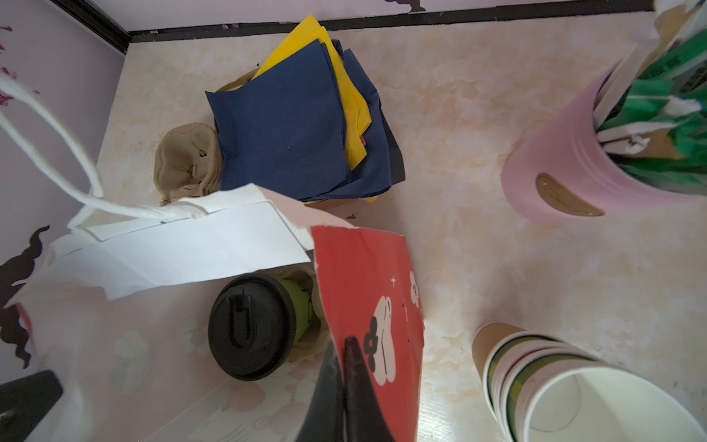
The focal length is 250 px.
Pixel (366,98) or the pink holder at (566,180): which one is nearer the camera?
the pink holder at (566,180)
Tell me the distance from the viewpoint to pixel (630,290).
10.9 in
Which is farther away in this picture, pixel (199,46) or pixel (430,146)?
pixel (199,46)
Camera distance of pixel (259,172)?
13.9 in
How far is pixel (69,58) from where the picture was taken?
19.2 in
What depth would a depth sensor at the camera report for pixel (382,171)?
10.9 in
